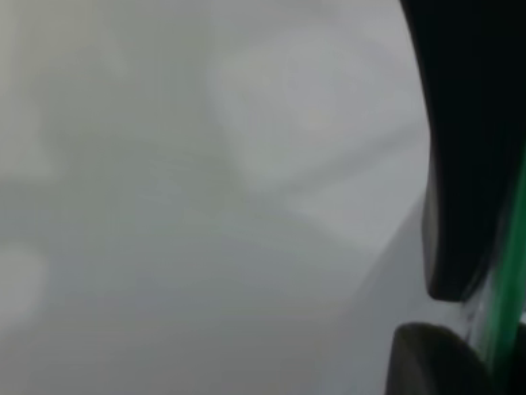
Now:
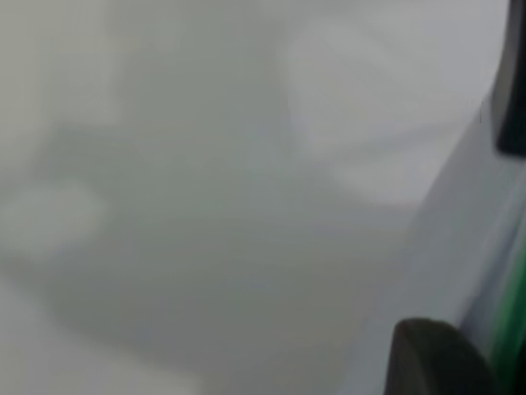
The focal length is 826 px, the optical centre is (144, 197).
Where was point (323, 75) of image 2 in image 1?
[223, 94]
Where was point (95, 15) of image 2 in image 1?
out of view
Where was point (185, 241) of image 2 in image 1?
[88, 278]
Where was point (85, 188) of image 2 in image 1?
out of view
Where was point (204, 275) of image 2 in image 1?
[109, 312]
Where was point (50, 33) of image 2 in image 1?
out of view
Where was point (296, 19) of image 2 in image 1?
[193, 37]
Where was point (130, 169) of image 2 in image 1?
[27, 206]
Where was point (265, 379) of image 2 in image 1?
out of view
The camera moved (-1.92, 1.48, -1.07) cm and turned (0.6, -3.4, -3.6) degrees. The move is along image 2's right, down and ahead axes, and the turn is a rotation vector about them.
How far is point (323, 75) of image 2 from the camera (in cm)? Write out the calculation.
Match in image 1: (223, 94)
Lens distortion: small
With the camera's turn undone = (223, 94) rotated by (-0.6, 3.4, 3.6) degrees = (279, 109)
Parallax in x = 279 − 323 = -44 px
Pixels from centre = 279 − 144 = 135 px
Depth = (focal length × move right − pixels from centre × move ahead) / parallax = (826 × (-1.92) − 135 × (-1.07)) / (-44) = (-1585.92 − (-144.45)) / (-44) = -1441.47 / (-44) = 32.8 cm
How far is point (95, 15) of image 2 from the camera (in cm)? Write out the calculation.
Match in image 1: out of view, so can't triangulate
Depth by eye ≈ 33.3 cm
